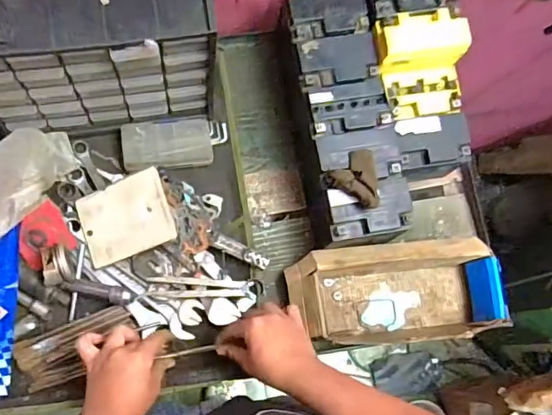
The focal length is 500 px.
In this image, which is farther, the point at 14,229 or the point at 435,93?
the point at 435,93

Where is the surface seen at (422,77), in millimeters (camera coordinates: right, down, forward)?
(198, -174, 743)

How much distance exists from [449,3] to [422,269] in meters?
0.359

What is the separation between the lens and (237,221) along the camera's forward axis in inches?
28.20

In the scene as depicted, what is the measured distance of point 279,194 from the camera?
0.754 metres

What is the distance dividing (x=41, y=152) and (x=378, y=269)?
1.610 feet

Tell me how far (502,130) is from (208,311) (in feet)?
3.960

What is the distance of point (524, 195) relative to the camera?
1.509 metres

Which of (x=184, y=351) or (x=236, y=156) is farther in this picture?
(x=236, y=156)

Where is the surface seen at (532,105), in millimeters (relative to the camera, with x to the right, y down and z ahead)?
(687, -263, 1472)

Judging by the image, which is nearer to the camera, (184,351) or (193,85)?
(184,351)

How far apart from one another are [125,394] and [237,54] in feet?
1.725

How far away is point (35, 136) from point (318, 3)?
424 mm

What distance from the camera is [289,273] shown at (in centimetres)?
69.0

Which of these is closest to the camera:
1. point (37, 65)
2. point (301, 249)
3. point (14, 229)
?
point (37, 65)

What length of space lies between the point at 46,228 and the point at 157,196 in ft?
0.528

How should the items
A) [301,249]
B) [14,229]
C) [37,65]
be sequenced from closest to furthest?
[37,65] → [14,229] → [301,249]

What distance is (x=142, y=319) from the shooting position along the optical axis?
64.3cm

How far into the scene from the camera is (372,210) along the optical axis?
659 mm

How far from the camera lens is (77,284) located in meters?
0.642

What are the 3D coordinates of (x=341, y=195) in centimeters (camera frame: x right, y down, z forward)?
(8.1, -1.2, 65.6)

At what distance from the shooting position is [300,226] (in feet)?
2.415

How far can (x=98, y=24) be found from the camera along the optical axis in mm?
561
